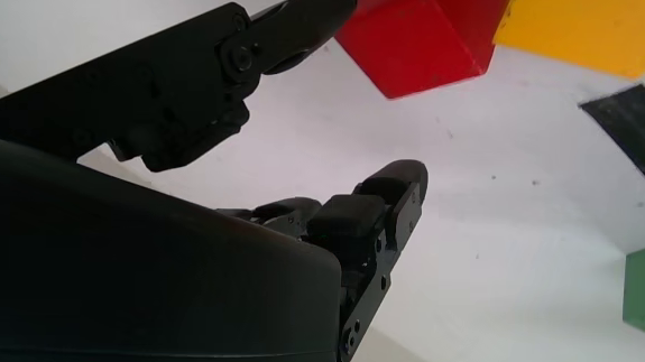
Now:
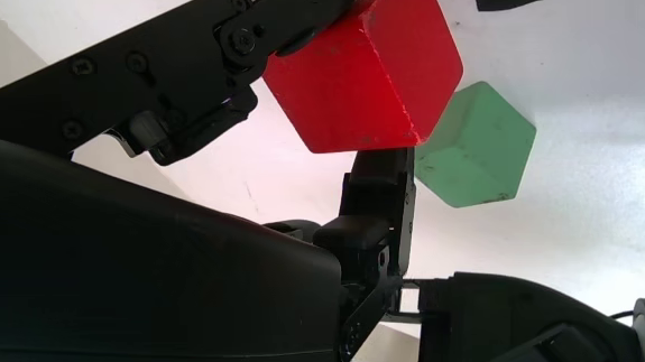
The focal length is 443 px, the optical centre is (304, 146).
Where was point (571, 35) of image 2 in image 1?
out of view
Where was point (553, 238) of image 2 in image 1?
out of view
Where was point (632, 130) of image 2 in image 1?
out of view
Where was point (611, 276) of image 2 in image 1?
out of view
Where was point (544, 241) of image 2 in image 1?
out of view
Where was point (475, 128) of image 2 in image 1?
out of view
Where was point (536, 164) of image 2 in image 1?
out of view
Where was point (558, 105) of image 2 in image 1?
out of view
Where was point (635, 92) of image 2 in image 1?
out of view
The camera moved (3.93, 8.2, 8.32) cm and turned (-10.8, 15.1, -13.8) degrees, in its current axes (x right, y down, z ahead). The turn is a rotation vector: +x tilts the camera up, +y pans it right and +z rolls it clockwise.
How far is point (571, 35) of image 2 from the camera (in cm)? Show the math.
Same point in image 1: out of view, so can't triangulate
Estimated depth ≈ 20.1 cm
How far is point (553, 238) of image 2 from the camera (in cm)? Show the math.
Same point in image 1: out of view, so can't triangulate
Estimated depth ≈ 33.2 cm
